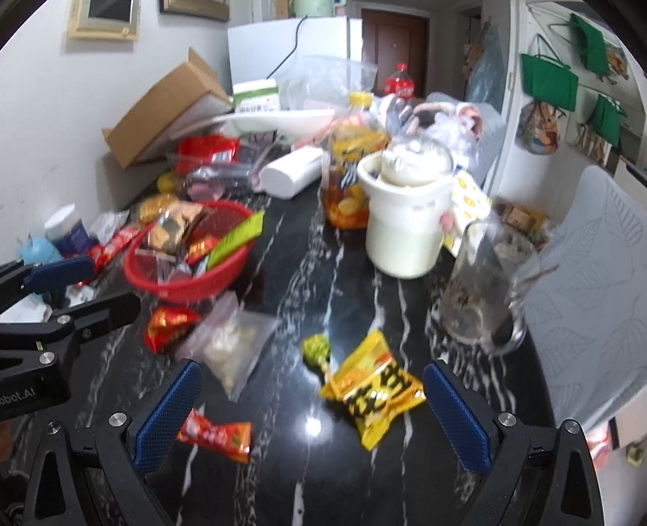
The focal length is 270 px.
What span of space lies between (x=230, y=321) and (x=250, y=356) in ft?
0.120

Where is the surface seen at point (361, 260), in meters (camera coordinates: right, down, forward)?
(0.050, -0.003, 0.356)

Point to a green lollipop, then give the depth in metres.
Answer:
(316, 351), 0.229 metres

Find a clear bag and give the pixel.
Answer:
[231,343]

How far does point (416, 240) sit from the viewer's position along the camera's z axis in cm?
27.8

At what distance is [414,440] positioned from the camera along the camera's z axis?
7.22 inches

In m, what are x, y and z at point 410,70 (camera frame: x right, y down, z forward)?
(1.209, -2.653, 2.860)

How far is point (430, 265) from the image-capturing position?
0.315 meters

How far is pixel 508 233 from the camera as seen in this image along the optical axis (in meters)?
0.229

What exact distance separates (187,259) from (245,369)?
170 mm

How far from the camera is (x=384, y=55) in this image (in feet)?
9.251

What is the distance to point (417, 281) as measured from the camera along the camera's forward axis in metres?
0.327

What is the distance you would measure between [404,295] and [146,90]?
794mm

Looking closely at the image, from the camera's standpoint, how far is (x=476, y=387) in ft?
0.709

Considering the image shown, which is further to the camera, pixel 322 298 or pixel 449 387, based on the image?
pixel 322 298

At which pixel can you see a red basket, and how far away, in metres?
[187,286], 0.240 metres

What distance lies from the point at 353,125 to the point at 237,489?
1.352ft

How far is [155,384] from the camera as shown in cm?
21.4

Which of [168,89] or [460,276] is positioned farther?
[168,89]

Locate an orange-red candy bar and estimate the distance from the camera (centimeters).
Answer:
(216,435), 17.2 centimeters

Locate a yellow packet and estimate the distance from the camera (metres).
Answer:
[373, 389], 0.194 metres
